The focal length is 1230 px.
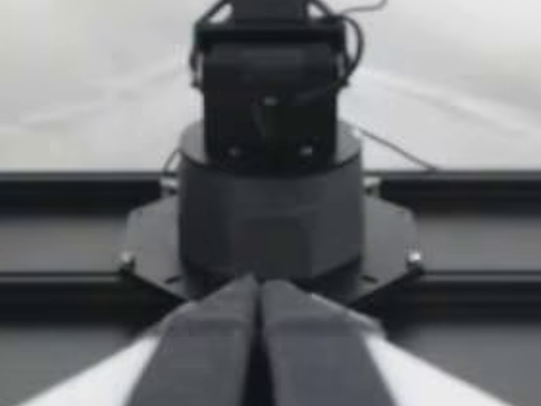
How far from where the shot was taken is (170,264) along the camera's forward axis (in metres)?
0.772

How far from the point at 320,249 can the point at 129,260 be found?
0.124 m

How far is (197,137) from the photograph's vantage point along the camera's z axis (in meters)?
0.768

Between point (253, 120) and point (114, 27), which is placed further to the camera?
point (114, 27)

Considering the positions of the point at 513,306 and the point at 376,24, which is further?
the point at 376,24

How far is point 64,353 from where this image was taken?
71.8cm

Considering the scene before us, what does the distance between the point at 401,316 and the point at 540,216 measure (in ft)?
0.577

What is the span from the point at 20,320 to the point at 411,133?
38.2 centimetres

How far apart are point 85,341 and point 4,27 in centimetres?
34.3

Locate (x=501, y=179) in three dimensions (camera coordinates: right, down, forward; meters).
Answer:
(0.168, -0.017, 0.898)

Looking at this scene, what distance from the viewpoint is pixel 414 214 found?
88.0 centimetres

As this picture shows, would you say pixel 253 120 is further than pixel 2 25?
No

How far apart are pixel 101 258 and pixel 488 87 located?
0.339 m

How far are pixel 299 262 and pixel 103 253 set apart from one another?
6.45 inches

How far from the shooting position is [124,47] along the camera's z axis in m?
1.010

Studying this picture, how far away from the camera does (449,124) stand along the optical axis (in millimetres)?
982

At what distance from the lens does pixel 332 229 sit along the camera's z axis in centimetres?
74.2

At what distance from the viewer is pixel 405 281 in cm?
75.7

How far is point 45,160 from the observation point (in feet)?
3.373

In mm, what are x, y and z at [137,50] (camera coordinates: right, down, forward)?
(-109, -125, 1015)

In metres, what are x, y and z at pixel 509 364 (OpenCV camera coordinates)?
(0.137, 0.093, 0.700)
